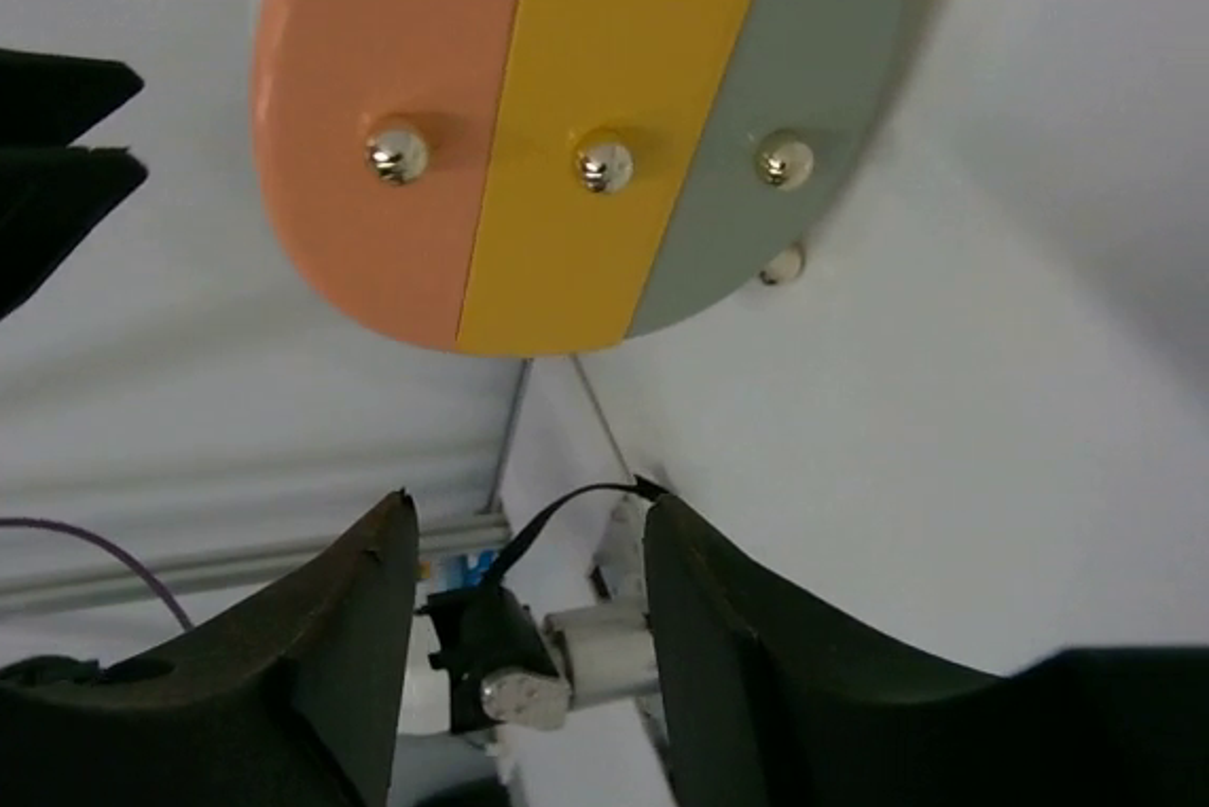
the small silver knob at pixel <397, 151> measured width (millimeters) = 20
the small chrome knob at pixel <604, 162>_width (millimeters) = 20
